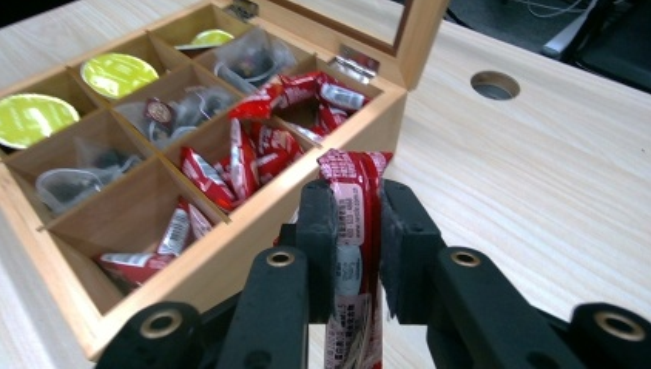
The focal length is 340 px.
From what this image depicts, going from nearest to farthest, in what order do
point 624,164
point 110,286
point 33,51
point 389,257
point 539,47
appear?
1. point 389,257
2. point 110,286
3. point 624,164
4. point 33,51
5. point 539,47

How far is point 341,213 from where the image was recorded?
80 mm

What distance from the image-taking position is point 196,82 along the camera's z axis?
0.27 m

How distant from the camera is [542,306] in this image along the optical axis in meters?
0.22

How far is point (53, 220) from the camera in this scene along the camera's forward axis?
193 millimetres

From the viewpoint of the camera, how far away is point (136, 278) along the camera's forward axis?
7.73 inches

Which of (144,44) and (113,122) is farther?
(144,44)

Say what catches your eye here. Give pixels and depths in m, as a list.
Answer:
- red sachet (350,223): 0.080 m

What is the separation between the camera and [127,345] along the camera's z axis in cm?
5.1

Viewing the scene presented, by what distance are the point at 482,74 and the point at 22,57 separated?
54.4 centimetres

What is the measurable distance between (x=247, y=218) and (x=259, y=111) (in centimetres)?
6.4

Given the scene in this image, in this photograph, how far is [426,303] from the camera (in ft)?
0.24

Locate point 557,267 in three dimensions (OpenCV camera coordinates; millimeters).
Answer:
(161, 58, 231)

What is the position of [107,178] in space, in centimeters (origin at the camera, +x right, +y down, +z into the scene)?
(-14.8, -0.4, 22.6)

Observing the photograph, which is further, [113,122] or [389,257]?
[113,122]

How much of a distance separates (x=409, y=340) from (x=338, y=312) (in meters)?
0.14

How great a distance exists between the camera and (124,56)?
0.919 ft

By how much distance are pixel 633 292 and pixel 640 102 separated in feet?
0.72
